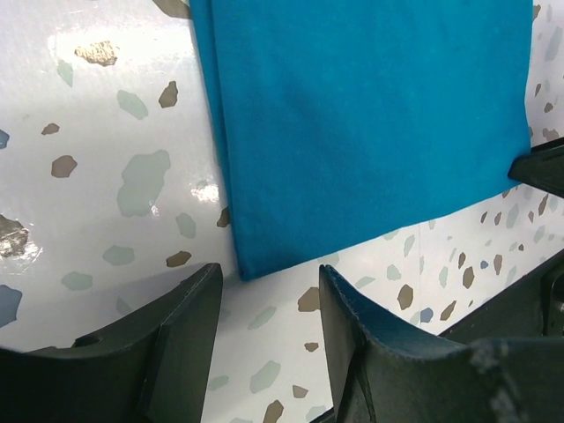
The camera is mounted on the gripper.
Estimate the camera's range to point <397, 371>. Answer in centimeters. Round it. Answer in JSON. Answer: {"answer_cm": 5}
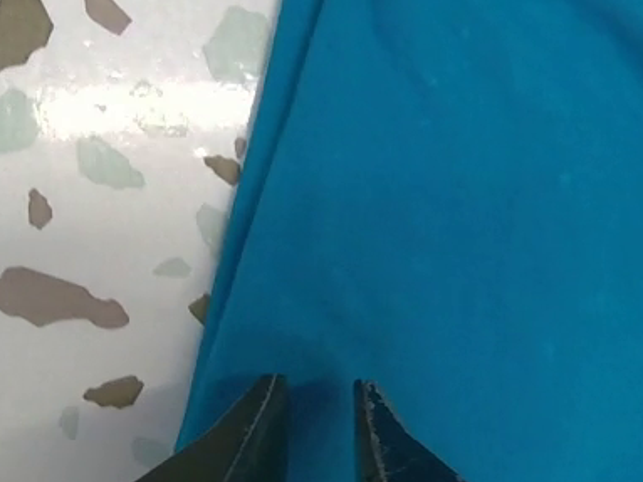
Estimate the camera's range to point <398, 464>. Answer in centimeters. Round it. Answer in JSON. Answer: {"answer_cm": 9}
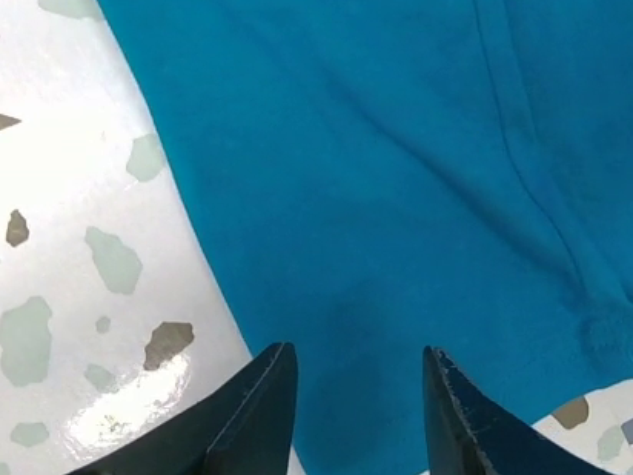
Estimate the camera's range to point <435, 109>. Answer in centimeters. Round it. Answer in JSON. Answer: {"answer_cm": 18}
